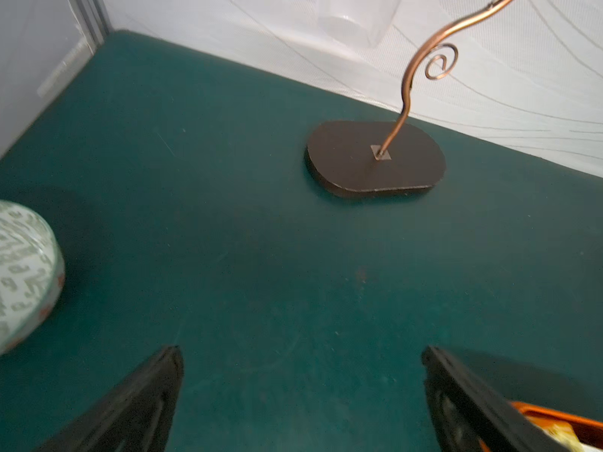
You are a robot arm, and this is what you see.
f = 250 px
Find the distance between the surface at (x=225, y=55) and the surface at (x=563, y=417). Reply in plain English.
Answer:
I'd say 590 mm.
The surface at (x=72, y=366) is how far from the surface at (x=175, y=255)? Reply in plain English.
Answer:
110 mm
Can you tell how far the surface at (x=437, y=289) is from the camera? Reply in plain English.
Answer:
Somewhere near 302 mm.
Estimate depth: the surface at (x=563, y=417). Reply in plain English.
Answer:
Approximately 237 mm.
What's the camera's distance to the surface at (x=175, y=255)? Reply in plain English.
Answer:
Approximately 260 mm.
